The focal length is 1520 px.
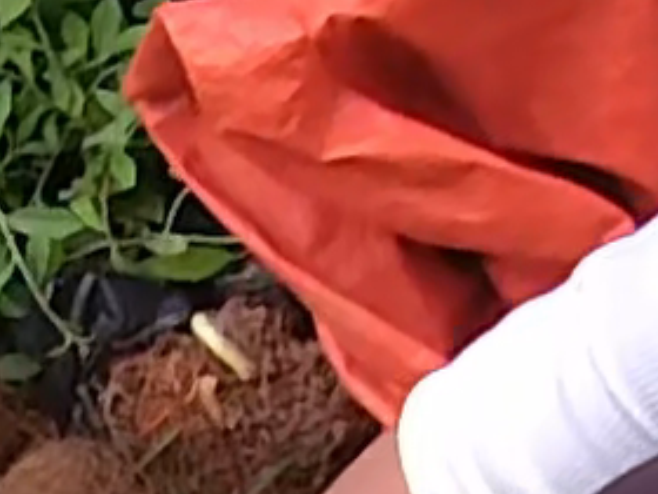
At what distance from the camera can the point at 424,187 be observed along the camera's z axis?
2.049 ft

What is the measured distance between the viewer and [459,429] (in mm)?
432

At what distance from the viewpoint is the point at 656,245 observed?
393 millimetres

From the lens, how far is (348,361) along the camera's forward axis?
68.5cm

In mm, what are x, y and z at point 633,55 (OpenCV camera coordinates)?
(127, -82, 673)

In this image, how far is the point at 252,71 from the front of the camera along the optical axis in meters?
0.573

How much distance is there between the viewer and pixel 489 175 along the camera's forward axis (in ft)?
2.052

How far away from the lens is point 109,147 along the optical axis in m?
0.763

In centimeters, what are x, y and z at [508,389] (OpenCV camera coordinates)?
(4.7, 3.8, 42.6)

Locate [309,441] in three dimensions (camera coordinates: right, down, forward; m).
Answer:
(-0.012, 0.101, 0.809)

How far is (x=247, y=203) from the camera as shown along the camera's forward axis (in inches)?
27.20

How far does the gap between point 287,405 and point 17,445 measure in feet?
0.468

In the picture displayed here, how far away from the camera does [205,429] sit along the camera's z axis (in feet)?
2.603
